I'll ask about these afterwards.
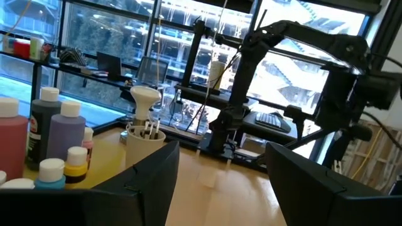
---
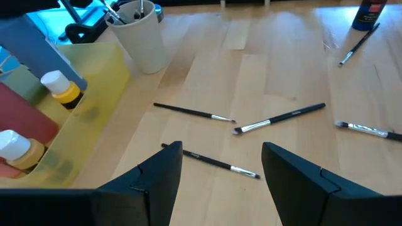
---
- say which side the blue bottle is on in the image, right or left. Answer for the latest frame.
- right
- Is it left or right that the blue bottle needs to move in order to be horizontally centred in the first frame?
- right
